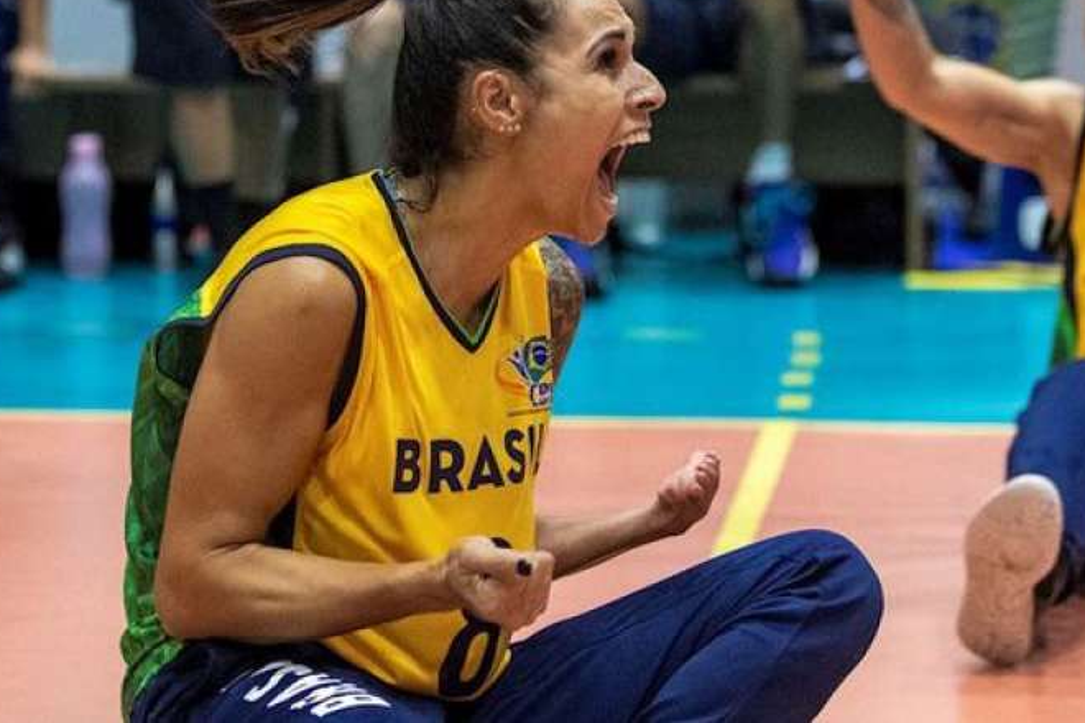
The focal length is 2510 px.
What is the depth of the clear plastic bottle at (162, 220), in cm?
903.9
